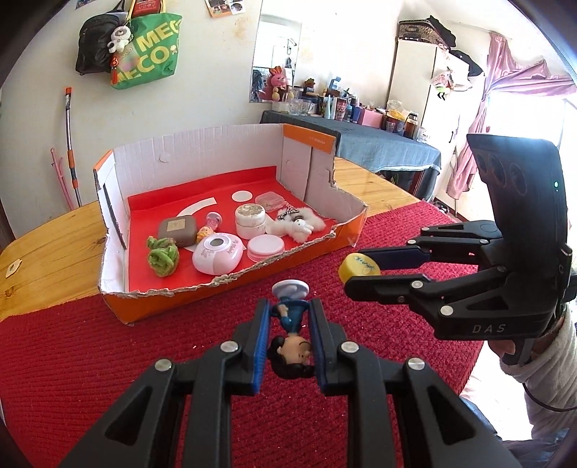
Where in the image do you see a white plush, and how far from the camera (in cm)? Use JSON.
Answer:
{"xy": [298, 224], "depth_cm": 24.2}

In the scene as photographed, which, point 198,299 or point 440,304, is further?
point 198,299

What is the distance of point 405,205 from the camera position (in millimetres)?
391

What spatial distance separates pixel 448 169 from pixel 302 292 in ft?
9.410

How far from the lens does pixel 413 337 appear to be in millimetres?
173

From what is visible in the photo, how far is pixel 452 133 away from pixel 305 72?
1.284 metres

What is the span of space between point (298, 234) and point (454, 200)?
9.183 feet

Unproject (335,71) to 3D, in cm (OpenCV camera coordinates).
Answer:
(33.7, -128.2, 118.2)

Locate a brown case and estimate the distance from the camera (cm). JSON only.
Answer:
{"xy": [177, 228], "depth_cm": 22.8}

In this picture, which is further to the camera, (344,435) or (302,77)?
(302,77)

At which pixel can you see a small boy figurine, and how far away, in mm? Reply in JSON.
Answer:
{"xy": [291, 333], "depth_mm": 107}

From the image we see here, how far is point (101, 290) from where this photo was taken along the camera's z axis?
11.9 cm

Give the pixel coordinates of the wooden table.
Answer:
[47,245]

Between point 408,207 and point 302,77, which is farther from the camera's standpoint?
point 302,77

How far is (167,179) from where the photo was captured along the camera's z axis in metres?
0.284

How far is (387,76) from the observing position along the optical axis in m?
1.373

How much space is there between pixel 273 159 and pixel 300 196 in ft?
0.280

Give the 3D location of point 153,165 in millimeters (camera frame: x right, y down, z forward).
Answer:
(-196, -123, 259)

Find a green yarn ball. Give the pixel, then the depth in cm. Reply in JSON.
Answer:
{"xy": [162, 256], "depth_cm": 17.8}

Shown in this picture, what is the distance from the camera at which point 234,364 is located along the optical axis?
7.2cm

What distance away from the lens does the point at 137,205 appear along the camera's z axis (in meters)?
0.271

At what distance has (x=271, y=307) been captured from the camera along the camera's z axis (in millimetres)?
117

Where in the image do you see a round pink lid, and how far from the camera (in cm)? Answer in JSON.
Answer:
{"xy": [266, 247], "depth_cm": 22.4}
